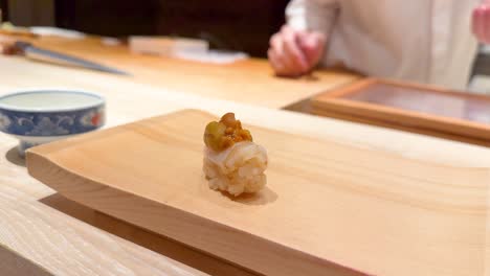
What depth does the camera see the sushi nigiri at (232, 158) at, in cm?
47.3 centimetres
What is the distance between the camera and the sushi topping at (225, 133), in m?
0.481 metres
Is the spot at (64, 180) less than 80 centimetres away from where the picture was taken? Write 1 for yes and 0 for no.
1
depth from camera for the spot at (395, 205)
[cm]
47.4 centimetres
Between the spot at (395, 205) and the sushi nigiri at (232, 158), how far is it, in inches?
4.1 inches
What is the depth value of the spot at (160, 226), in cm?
46.5 centimetres
